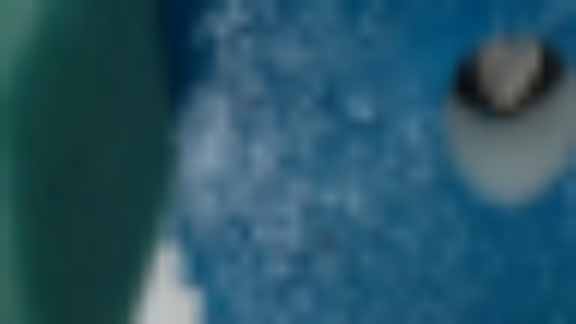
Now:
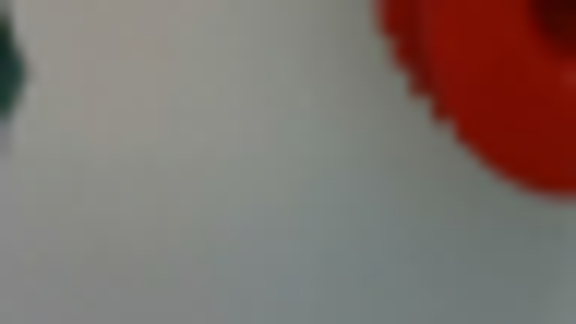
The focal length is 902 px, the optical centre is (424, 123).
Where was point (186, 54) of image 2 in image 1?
out of view
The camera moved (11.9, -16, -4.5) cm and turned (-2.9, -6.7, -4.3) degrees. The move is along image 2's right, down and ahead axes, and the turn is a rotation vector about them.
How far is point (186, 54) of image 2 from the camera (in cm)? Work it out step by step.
Same point in image 1: out of view, so can't triangulate
Depth ≈ 21.7 cm
